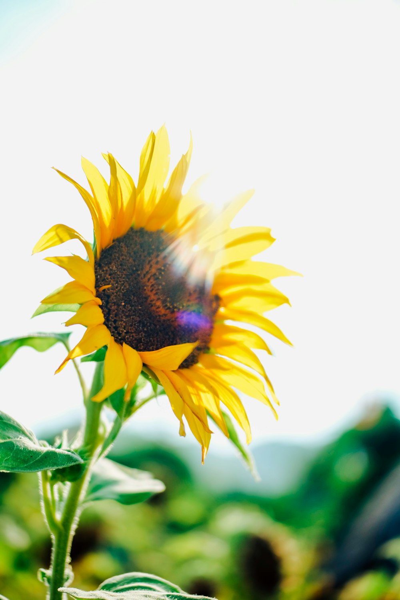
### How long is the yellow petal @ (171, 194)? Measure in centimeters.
It's about 7.0 cm long.

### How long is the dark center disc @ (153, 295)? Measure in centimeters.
It's about 9.5 cm long.

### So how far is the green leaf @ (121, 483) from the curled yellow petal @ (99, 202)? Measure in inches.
About 8.1 in, straight-line.

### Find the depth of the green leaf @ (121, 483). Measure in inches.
I'd say 18.7 in.

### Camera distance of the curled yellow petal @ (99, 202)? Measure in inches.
Looks like 16.3 in.

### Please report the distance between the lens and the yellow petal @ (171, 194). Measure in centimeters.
Somewhere near 45.2 cm.

